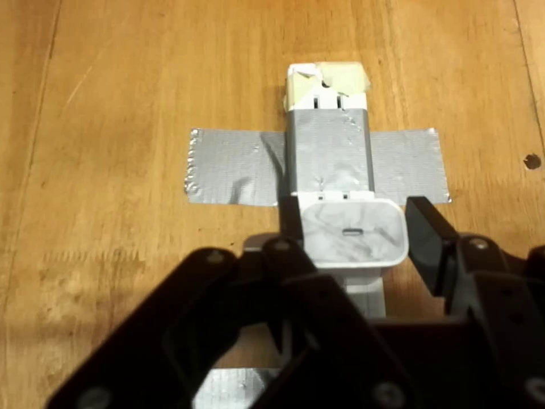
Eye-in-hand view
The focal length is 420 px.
Q: Depth of the USB-C charger at pixel 353,245 minus depth of the surface at 466,288 (inches)?
A: How much farther the USB-C charger at pixel 353,245 is than the surface at 466,288 from the camera: 2.2 inches.
Q: Depth to the surface at 282,67, please. Report lengths in inches.
A: The surface at 282,67 is at a depth of 10.7 inches.
Q: how far away is the surface at 468,97 from the camera in this shot
Report lengths in inches.
A: From where the picture was taken, the surface at 468,97 is about 10.3 inches away.
Q: Given the surface at 190,280 and the surface at 112,263, return the one closer to the camera.
A: Between the surface at 112,263 and the surface at 190,280, the nearer to the camera turns out to be the surface at 190,280.
Q: What's the z-distance of the surface at 63,343 from the camera (inches)?
A: Relative to the camera, the surface at 63,343 sits at a depth of 9.0 inches.
